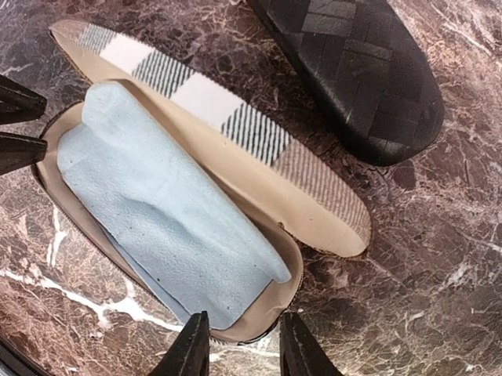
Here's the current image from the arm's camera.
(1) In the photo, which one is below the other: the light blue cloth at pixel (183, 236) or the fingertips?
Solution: the fingertips
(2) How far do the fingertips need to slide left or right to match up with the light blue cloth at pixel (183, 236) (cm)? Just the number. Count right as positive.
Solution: -2.8
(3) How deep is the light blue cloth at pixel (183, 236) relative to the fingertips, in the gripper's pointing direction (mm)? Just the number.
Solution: 37
